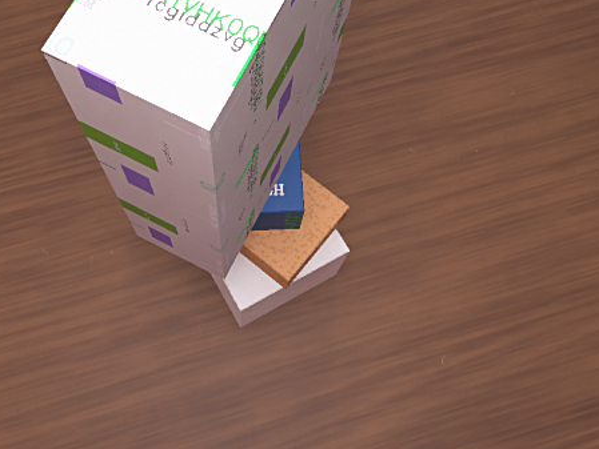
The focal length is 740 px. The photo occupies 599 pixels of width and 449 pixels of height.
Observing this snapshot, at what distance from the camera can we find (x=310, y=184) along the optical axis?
1.615ft

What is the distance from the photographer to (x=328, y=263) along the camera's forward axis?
1.688ft

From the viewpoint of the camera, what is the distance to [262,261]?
481mm

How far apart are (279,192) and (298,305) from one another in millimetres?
161

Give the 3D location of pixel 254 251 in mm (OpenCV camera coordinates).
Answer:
(-30, 17, 477)

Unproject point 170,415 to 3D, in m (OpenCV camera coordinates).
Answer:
(-0.097, 0.143, 0.553)

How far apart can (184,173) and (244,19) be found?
0.220 ft

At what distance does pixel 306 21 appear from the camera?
0.286 m

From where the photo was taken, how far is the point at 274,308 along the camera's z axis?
57.8cm

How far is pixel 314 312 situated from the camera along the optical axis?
58.3 cm

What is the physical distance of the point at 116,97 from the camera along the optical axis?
0.228 meters

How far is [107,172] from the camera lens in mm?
324
